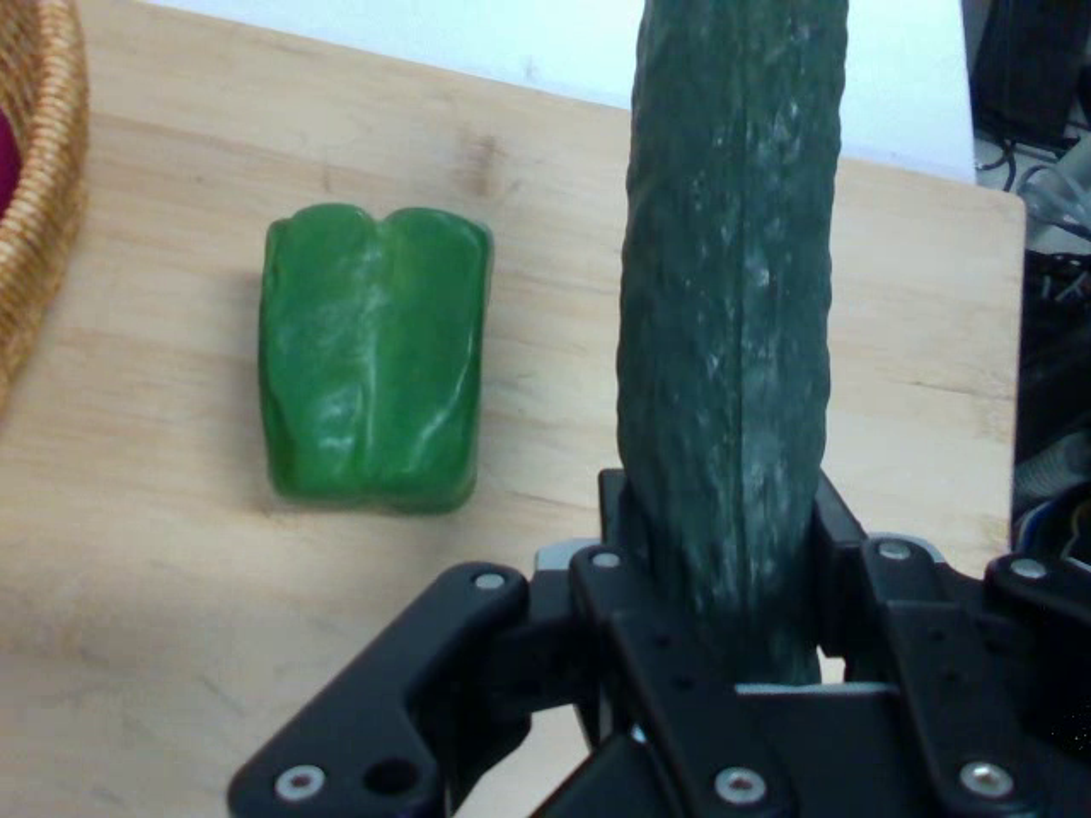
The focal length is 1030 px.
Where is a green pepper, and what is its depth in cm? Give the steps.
Position in the image: (372, 379)
Edge pixels: (358, 507), (380, 220)
Size in pixels = √((380 - 358)² + (507 - 220)²) = 288 px
Real size ≈ 7.6 cm
Depth = focal length × real size / size in pixels = 1030 × 7.6 / 288 = 27.2 cm
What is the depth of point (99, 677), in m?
0.29
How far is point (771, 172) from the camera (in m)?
0.16
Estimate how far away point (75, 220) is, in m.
0.30
